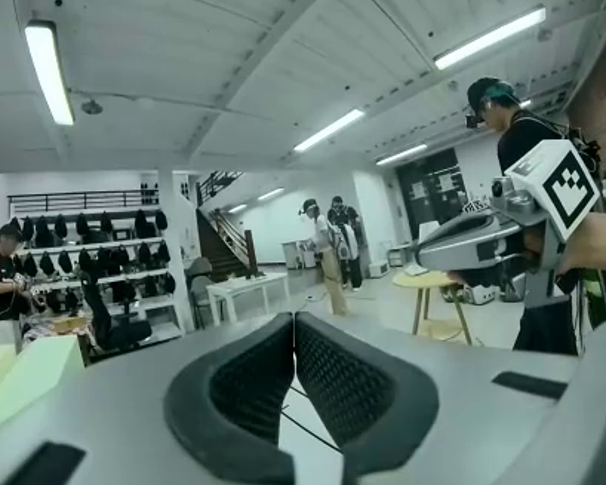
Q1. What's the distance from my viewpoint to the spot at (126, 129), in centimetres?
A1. It's roughly 223.4 centimetres from the lens.

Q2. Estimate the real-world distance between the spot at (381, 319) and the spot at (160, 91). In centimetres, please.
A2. About 371.5 centimetres apart.

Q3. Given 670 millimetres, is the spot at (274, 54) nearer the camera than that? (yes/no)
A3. No

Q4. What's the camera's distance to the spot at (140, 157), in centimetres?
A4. The depth is 287.6 centimetres.

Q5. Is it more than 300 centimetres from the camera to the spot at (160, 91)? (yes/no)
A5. No

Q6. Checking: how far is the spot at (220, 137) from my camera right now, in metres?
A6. It's roughly 3.132 metres from the lens.

